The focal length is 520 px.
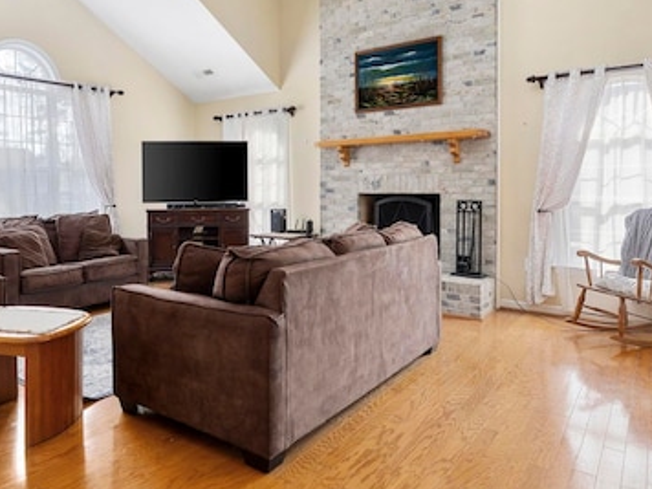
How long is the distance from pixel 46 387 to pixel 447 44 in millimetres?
5117

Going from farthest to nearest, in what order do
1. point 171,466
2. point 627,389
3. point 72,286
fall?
point 72,286
point 627,389
point 171,466

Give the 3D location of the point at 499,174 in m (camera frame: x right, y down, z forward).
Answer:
(1.69, -0.74, 5.65)

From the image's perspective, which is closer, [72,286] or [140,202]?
[72,286]

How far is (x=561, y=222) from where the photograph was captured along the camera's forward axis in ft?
17.8

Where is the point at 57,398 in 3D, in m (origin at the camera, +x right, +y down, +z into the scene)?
(-1.37, 0.79, 2.50)

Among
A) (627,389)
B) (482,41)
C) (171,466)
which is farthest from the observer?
(482,41)

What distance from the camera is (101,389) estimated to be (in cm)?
308

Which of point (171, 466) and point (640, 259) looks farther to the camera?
point (640, 259)

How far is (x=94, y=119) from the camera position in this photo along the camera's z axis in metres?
5.93

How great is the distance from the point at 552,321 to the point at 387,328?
260 cm

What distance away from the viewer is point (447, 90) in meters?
5.79

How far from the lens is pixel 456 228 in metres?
5.86

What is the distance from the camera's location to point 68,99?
5.67 m

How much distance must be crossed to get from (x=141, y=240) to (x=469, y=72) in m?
3.93

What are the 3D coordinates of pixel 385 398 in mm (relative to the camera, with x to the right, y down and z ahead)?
(312, 897, 3303)

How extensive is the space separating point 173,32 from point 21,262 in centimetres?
341

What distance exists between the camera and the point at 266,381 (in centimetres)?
229

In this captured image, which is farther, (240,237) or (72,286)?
(240,237)

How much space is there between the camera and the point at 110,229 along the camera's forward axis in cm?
554

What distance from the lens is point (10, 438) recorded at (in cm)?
244

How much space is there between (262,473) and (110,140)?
5103 millimetres

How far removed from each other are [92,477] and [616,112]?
504 cm
